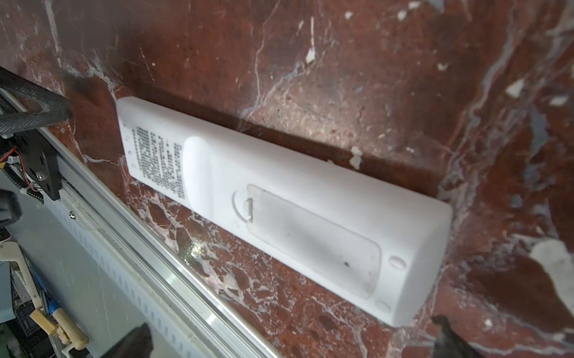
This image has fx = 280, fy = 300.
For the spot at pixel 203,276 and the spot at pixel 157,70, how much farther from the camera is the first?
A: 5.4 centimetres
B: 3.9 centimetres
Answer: A
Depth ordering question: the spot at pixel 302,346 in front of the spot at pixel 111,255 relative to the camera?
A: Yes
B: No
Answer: A
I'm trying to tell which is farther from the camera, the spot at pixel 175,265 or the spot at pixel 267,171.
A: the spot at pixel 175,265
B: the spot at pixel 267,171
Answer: A
